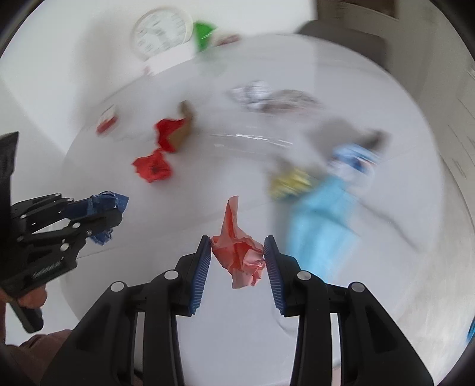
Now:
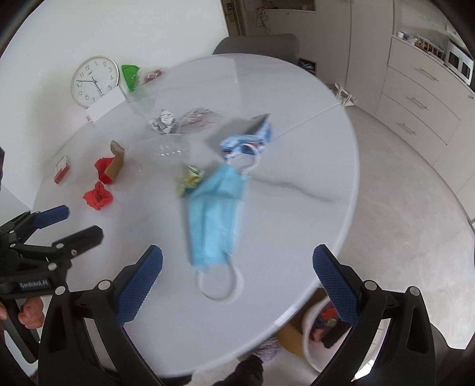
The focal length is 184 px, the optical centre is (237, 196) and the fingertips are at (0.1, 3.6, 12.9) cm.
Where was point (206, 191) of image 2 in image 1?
[318, 209]
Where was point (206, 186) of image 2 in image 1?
[316, 201]
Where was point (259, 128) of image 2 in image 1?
[377, 145]
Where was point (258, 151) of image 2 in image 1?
[373, 173]
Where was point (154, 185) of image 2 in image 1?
[235, 172]
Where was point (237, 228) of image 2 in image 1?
[342, 266]
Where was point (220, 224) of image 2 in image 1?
[327, 255]
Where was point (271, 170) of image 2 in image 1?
[378, 198]
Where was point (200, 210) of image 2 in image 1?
[307, 231]
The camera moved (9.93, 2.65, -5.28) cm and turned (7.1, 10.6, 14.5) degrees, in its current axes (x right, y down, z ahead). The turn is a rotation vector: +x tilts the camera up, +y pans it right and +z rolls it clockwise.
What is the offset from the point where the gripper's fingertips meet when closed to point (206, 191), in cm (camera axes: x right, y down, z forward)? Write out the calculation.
In image 1: (318, 209)
Lens distortion: small
Corrected for the turn = (318, 209) rotated by (-7.1, -10.6, -14.5) degrees = (284, 215)
Disparity in x = 284 − 206 = 78 px
Pixels from centre = 284 − 237 = 47 px
Depth = (focal length × move right − pixels from centre × move ahead) / disparity = (184 × 9.93 − 47 × (-5.28)) / 78 = (1827.12 − (-248.16)) / 78 = 2075.28 / 78 = 26.6 cm
Right of the camera = (x − centre x) × depth / focal length = (206 − 237) × 26.6 / 184 = -4.5 cm
Down from the camera = (y − centre y) × depth / focal length = (191 − 196) × 26.6 / 184 = -0.7 cm
From the fingertips = (right, down, depth) − fingertips = (-4.5, -0.7, 26.6) − (0.1, 3.6, 12.9) = (-4.6, -4.3, 13.7) cm
Would closing now pinch that exact spot? no
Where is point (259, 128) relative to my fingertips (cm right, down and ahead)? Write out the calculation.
In image 1: (377, 145)
Lens distortion: too large to triangulate
Depth ≈ 27.5 cm
Right of the camera ≈ 3.6 cm
Down from the camera ≈ -10.8 cm
From the fingertips = (right, down, depth) − fingertips = (3.6, -10.8, 27.5) − (0.1, 3.6, 12.9) = (3.5, -14.4, 14.6) cm
Would closing now pinch that exact spot? no
